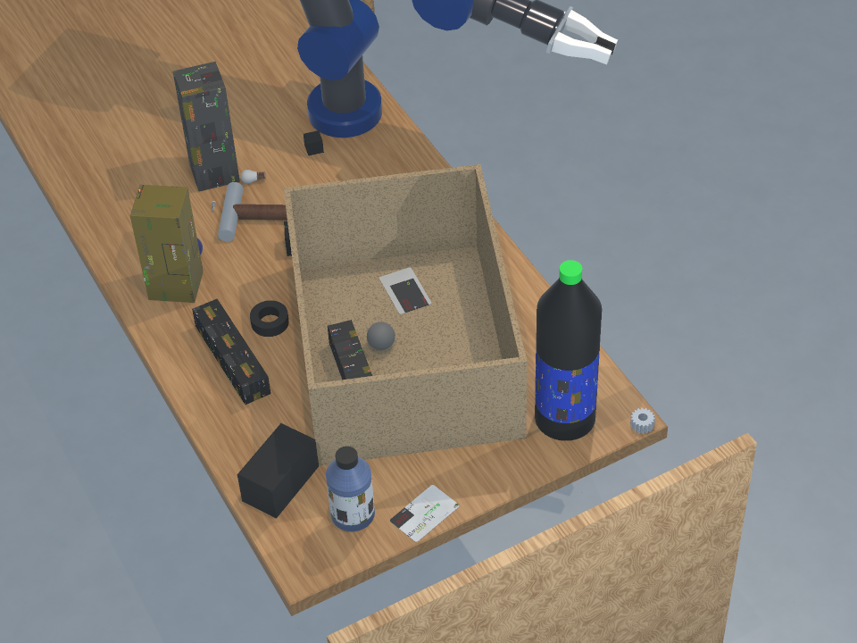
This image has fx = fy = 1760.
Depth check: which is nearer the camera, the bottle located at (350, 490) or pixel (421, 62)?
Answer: The bottle located at (350, 490)
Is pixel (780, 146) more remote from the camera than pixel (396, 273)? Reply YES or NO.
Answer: YES
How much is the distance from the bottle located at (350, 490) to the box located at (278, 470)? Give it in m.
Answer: 0.12 metres
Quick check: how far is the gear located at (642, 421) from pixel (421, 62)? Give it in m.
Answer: 1.81 metres
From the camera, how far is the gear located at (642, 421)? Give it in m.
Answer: 2.52 metres
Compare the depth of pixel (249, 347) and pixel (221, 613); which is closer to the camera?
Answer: Pixel (249, 347)
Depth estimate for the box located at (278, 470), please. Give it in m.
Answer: 2.42 metres
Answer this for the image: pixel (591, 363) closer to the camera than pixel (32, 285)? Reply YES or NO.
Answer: YES
